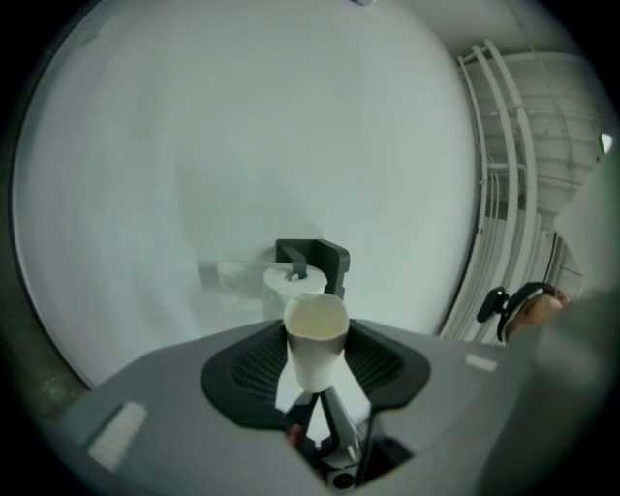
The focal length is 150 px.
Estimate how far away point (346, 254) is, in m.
0.216
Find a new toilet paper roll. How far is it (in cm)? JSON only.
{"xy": [281, 290], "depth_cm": 17.2}
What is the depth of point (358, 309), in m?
0.338
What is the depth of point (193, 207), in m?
0.191
